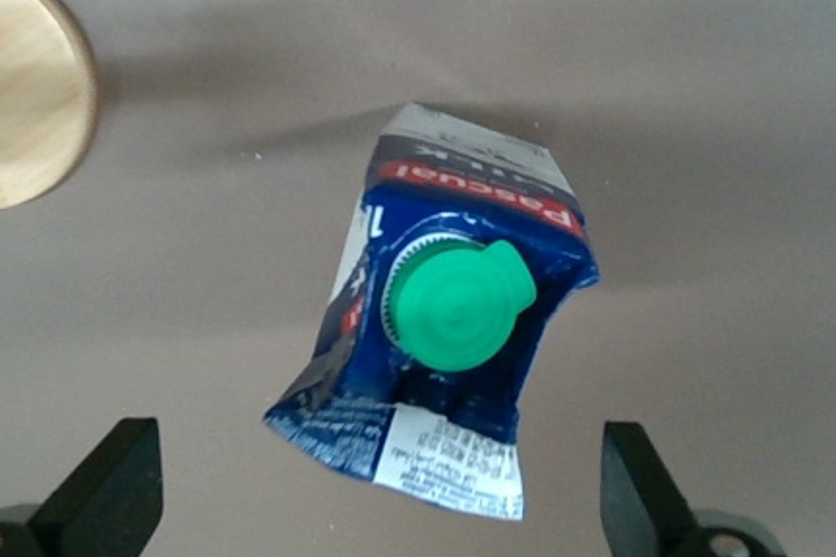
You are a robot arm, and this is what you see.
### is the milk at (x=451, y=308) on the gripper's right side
Yep

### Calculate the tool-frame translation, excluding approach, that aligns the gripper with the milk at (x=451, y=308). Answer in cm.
right by 1.6, up by 3.4

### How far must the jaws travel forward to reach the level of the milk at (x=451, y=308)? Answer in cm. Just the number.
0.6

